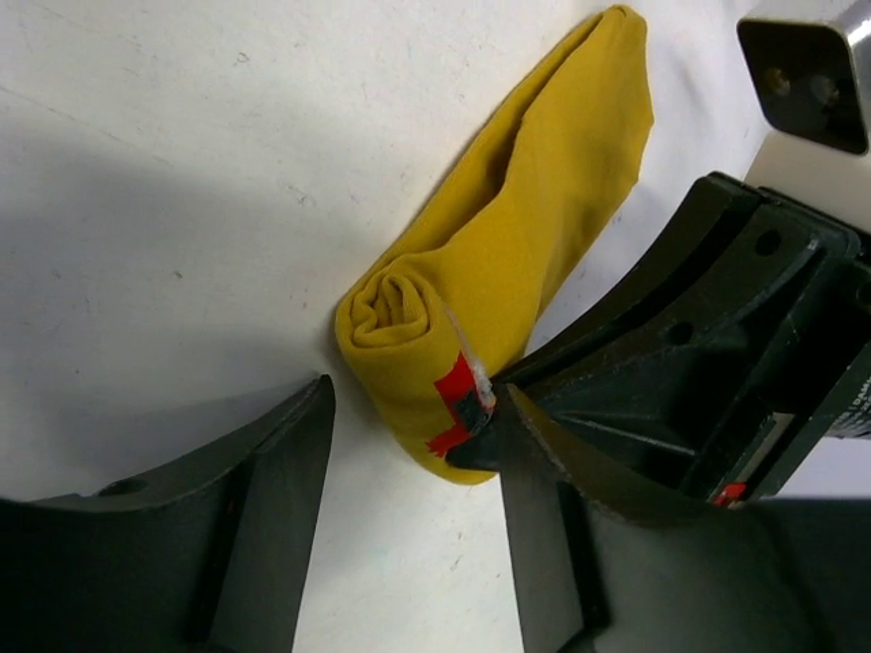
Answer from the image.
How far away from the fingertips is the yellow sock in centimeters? 3.5 cm
